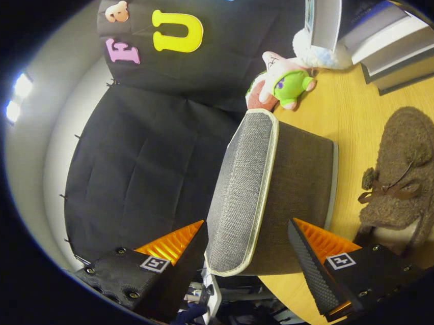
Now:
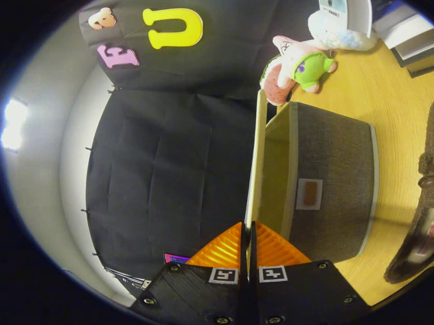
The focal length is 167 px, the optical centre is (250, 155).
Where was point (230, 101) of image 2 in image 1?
[218, 111]
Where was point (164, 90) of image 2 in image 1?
[159, 92]
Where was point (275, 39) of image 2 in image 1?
[264, 54]
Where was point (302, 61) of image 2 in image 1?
[282, 77]
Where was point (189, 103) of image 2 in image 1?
[179, 107]
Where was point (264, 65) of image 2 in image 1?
[251, 79]
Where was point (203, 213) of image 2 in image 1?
[175, 216]
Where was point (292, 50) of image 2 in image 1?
[276, 66]
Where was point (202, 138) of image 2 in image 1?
[186, 142]
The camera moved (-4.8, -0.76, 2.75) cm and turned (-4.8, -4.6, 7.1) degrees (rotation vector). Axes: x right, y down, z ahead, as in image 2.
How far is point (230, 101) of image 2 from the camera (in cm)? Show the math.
Match in image 1: (218, 111)
Lens distortion: too large to triangulate
Estimated depth ≈ 115.4 cm
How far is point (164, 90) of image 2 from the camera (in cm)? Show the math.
Match in image 1: (159, 92)
Lens distortion: too large to triangulate
Estimated depth ≈ 111.4 cm
